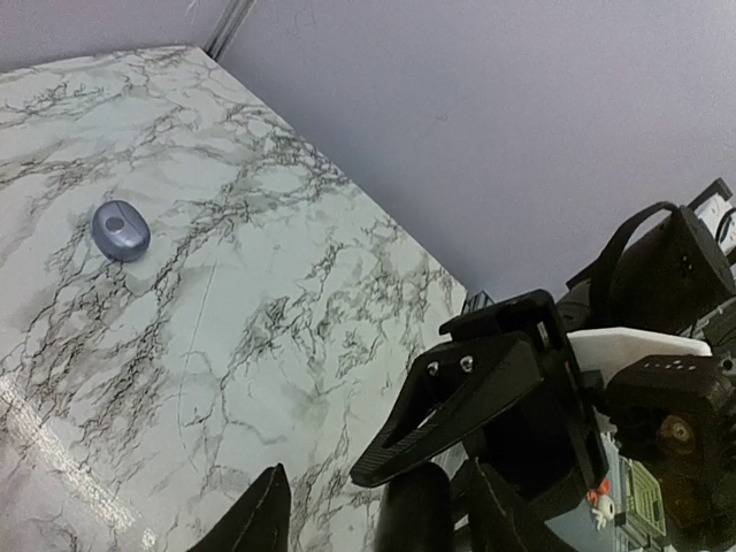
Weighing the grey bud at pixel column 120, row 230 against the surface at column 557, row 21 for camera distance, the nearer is the grey bud at pixel column 120, row 230.
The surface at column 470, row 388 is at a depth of 13.3cm.
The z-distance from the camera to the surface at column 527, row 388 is 13.3cm.
